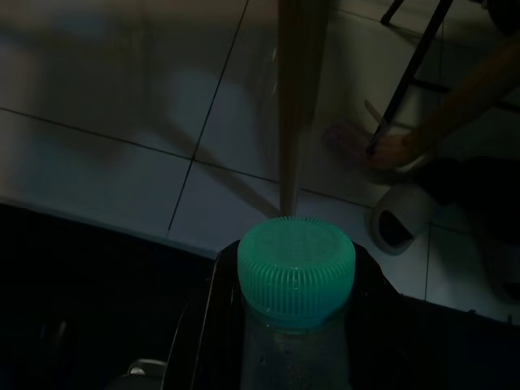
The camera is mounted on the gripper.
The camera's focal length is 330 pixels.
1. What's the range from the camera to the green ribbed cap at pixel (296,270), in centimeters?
Looks like 6.5 centimeters.
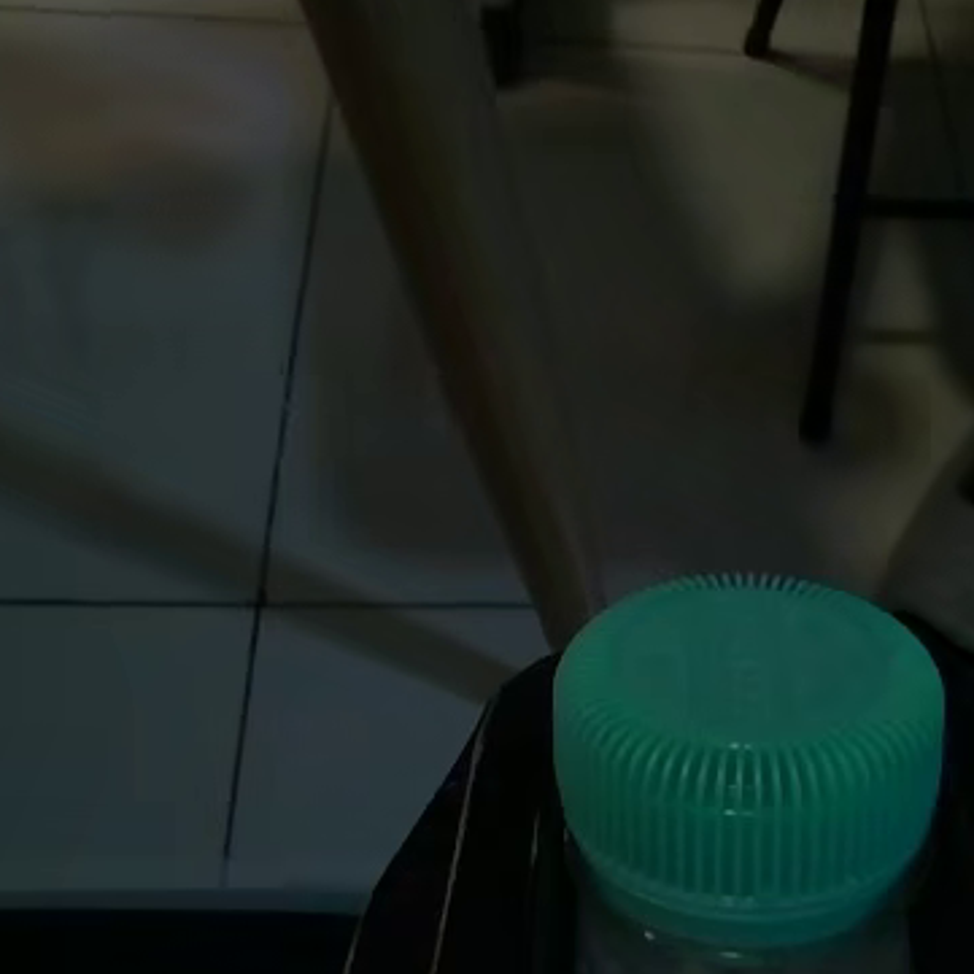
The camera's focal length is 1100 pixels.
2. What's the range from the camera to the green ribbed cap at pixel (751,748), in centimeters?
Looks like 6.4 centimeters.
